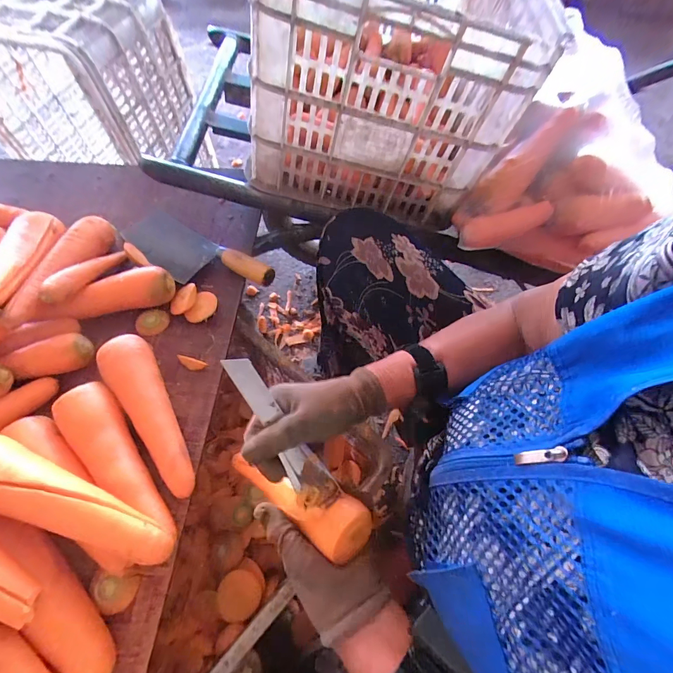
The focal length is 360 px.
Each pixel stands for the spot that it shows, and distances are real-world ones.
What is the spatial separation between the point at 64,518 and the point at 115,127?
707mm

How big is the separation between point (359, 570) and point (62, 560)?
11.31 inches

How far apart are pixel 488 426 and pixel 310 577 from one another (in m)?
0.201

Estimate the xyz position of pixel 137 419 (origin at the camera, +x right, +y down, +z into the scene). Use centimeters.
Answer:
(-22.6, 9.4, 41.0)

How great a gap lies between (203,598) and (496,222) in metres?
0.640

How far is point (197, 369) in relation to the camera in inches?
18.80

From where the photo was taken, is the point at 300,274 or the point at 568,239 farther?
the point at 300,274

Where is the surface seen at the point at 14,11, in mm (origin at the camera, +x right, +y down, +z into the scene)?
(-571, -576, 640)

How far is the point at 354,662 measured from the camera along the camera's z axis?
285 mm

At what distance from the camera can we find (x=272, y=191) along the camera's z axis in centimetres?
54.4

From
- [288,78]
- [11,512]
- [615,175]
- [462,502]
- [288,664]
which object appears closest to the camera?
[462,502]

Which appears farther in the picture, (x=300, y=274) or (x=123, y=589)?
(x=300, y=274)

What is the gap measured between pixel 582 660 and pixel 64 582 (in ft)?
1.360

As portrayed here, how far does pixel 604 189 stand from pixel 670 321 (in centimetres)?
37.8

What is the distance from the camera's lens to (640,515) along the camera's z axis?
0.180m

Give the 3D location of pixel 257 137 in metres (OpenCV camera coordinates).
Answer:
(-0.107, -0.268, 0.485)

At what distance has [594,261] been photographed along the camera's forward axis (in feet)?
1.002

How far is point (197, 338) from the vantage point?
1.646ft

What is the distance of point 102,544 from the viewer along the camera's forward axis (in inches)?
12.88

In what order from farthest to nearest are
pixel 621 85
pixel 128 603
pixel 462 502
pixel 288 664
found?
pixel 621 85, pixel 288 664, pixel 128 603, pixel 462 502

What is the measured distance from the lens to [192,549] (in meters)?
0.500

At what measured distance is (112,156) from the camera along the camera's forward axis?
1.022 meters

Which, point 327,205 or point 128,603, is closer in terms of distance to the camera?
point 128,603
